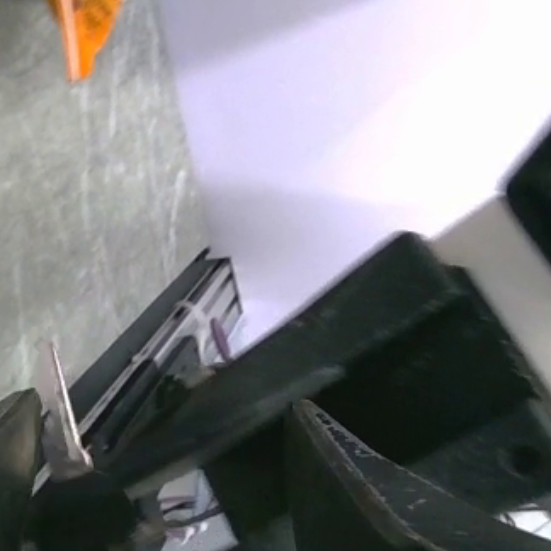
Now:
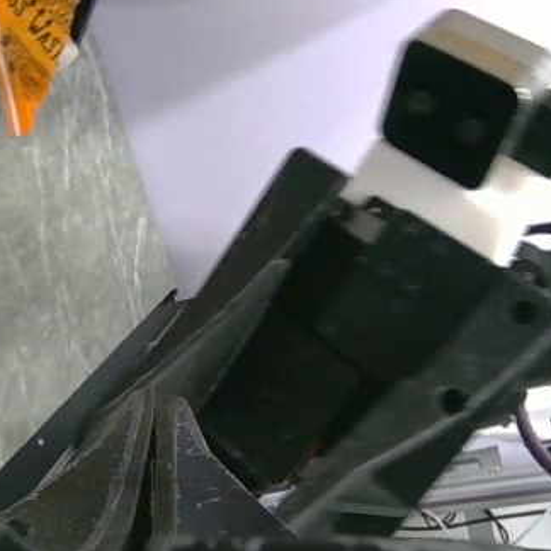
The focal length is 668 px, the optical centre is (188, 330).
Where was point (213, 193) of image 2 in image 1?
[257, 150]
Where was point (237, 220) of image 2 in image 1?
[278, 181]
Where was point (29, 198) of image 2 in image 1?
[74, 144]
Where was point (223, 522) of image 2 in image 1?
on the gripper
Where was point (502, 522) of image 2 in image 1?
hidden
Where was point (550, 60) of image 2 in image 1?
moved
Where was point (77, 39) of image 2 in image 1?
out of view
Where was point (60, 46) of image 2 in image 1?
out of view
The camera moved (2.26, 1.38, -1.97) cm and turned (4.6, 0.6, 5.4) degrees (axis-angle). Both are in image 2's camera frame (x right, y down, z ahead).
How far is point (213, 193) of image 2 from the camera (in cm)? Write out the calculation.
In image 1: (257, 150)
Lens distortion: small
Corrected for the turn = (257, 150) rotated by (-4.6, -0.6, -5.4) degrees = (234, 201)
Disparity in x = 234 - 213 = 21 px
Pixels from centre = 234 - 188 = 46 px
Depth = (focal length * move right - pixels from centre * move ahead) / disparity = (668 * 2.26 - 46 * (-1.97)) / 21 = (1509.68 - (-90.62)) / 21 = 1600.3 / 21 = 76.2 cm
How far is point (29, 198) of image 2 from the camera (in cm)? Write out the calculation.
In image 1: (74, 144)
Lens distortion: small
Corrected for the turn = (74, 144) rotated by (-4.6, -0.6, -5.4) degrees = (55, 212)
Disparity in x = 55 - 29 = 26 px
Pixels from centre = 55 - 188 = -133 px
Depth = (focal length * move right - pixels from centre * move ahead) / disparity = (668 * 2.26 - (-133) * (-1.97)) / 26 = (1509.68 - 262.01) / 26 = 1247.67 / 26 = 48.0 cm
